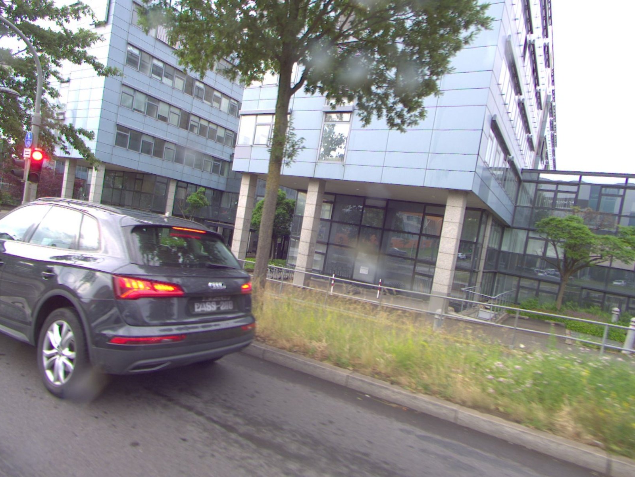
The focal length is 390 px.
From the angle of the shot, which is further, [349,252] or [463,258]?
[349,252]

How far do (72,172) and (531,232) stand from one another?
3935cm

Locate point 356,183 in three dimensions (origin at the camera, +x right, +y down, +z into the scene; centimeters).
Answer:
(204, -272, 2045)

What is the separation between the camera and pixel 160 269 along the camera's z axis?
3189 millimetres

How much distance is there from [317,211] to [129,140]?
22.6 metres

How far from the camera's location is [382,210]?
28.8m

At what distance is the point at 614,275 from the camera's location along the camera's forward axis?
26276mm

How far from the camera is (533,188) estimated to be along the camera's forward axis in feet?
95.4

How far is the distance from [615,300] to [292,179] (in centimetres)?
2239

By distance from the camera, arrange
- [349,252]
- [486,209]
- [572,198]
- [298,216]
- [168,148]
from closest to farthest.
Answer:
[486,209] < [349,252] < [298,216] < [572,198] < [168,148]

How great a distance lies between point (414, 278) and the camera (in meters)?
24.1

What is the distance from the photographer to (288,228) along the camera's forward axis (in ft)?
107

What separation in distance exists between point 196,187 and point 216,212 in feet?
13.6

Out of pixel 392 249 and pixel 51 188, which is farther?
pixel 51 188

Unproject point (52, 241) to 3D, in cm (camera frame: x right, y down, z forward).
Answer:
(-286, 3, 414)

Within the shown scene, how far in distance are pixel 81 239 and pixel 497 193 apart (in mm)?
21995

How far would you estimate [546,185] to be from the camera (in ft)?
93.9

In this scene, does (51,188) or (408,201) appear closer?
(408,201)

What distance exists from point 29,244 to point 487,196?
19354 mm

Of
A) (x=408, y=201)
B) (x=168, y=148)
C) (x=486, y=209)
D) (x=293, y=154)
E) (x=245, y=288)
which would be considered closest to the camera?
(x=245, y=288)

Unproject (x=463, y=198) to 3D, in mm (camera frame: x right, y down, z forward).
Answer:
(6331, -1682, 17274)

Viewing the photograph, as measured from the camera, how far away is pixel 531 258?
28786mm

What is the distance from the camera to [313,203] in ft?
69.9
